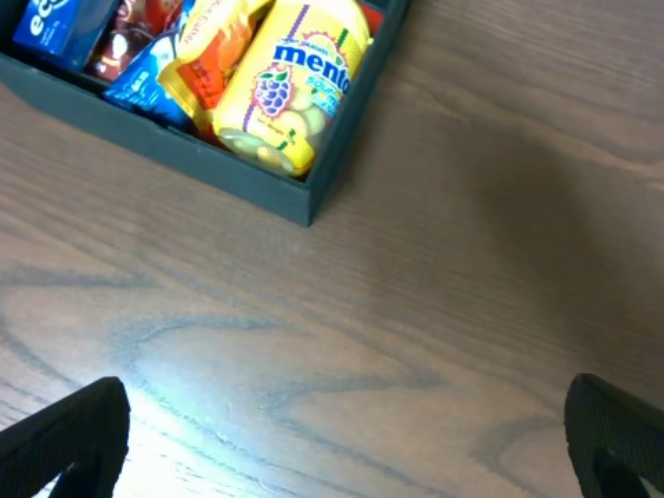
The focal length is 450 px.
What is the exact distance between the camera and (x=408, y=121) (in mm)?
321

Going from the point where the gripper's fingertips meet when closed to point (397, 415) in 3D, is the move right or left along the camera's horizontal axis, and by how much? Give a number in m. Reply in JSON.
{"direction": "right", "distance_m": 0.040}

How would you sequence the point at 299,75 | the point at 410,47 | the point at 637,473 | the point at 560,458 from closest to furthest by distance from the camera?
1. the point at 637,473
2. the point at 299,75
3. the point at 560,458
4. the point at 410,47

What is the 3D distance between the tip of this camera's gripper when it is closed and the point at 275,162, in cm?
15.8

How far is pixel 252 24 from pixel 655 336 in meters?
0.323

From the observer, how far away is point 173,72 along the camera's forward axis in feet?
0.678

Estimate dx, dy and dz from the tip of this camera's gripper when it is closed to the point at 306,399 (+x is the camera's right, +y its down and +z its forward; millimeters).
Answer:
(-17, 59, 185)

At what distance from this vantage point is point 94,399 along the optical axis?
0.087 metres

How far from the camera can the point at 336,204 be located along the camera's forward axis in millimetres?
305

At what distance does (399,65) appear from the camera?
0.329 meters

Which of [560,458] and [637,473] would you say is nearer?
[637,473]

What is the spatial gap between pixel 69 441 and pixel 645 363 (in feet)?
1.118

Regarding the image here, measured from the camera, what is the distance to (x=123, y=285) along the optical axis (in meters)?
0.286

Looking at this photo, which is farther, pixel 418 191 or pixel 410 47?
pixel 410 47

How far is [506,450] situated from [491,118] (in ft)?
0.747

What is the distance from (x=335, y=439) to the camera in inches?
10.87

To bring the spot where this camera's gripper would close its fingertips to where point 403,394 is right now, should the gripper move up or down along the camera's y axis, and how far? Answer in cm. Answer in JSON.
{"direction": "down", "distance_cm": 5.8}

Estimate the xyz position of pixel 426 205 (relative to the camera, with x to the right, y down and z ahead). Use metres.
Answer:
(0.066, -0.030, 0.309)

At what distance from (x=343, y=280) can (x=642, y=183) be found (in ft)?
0.764

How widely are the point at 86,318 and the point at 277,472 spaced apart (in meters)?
0.151

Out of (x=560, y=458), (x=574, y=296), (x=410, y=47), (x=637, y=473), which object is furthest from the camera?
(x=410, y=47)

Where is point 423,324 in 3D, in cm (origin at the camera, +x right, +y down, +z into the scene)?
(6.0, 4.9, 29.3)

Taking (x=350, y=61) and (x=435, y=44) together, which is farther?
(x=435, y=44)

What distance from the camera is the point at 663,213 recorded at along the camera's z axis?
0.320 m

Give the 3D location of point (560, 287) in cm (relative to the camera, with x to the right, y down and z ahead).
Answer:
(15.7, 2.6, 30.4)

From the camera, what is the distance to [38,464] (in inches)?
2.86

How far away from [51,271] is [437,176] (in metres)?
0.261
